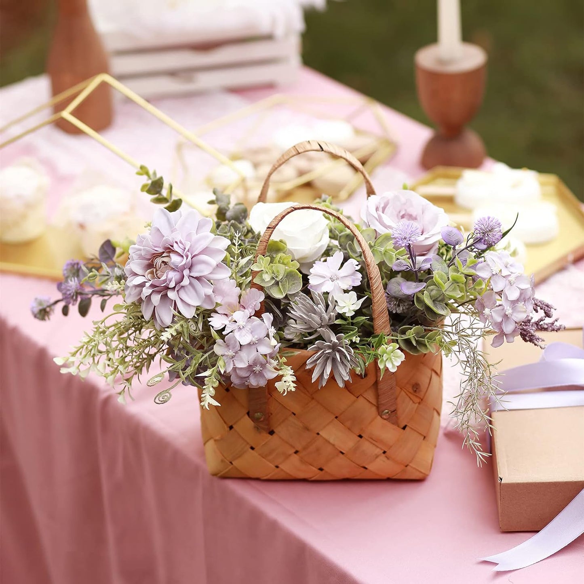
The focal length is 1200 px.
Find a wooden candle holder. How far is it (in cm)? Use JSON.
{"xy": [452, 104], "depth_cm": 143.9}
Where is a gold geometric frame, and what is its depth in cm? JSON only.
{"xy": [307, 107], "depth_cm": 164.4}
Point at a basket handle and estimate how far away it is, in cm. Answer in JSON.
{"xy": [377, 320], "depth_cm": 94.8}
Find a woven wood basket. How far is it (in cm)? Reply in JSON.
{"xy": [332, 409], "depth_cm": 98.0}
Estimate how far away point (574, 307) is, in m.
1.23
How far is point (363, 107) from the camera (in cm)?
162.9
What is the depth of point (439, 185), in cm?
140.9
